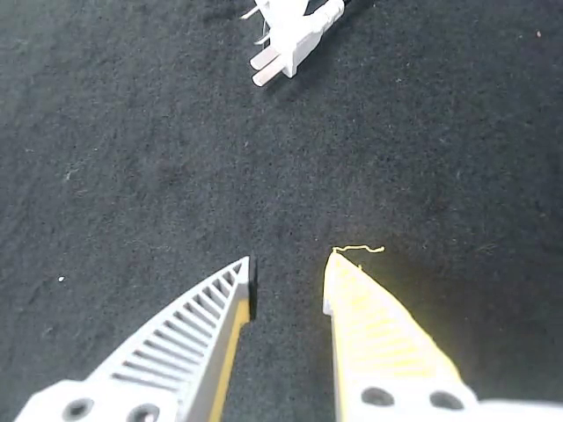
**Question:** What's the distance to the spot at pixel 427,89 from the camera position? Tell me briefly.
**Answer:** Maybe 170 mm.

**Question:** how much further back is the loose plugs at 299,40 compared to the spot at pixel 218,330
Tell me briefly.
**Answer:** by 82 mm

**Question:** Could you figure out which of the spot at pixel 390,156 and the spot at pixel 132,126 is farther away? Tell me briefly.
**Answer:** It would be the spot at pixel 132,126.

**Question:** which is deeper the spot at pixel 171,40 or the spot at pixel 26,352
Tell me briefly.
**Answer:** The spot at pixel 171,40 is deeper.

